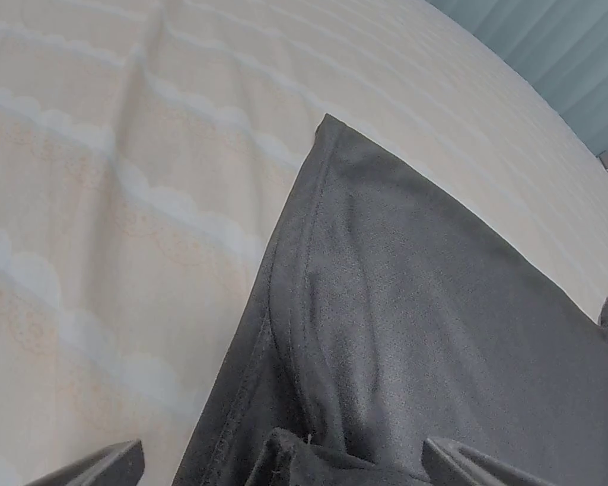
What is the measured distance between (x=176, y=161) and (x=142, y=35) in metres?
0.148

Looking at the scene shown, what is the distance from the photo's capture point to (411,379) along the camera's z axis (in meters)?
0.140

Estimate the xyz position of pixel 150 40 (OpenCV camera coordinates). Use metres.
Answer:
(-0.117, -0.167, 0.211)

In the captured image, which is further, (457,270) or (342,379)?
(457,270)

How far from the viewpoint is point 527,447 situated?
0.150 m

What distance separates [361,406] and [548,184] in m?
0.487

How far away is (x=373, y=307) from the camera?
0.505 ft

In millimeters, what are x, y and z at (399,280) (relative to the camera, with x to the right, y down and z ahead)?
(55, 20, 173)

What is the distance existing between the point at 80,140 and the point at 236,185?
92mm

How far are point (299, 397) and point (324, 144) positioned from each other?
0.540 ft

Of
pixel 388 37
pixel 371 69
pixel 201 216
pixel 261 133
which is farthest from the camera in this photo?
pixel 388 37

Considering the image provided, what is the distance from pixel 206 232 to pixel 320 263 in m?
0.059

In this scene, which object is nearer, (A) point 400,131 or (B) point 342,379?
(B) point 342,379

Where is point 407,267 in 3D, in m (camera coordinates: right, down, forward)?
(0.062, 0.014, 0.181)

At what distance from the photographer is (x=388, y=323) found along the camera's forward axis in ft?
0.499

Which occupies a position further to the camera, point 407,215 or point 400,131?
point 400,131

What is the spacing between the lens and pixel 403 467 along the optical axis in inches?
4.50

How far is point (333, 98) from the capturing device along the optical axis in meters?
0.256

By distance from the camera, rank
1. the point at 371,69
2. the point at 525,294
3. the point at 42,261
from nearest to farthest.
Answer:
the point at 42,261 < the point at 525,294 < the point at 371,69

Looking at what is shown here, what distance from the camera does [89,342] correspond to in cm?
9.9

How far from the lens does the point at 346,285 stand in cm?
15.4

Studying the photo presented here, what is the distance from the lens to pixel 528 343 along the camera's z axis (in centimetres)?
19.8
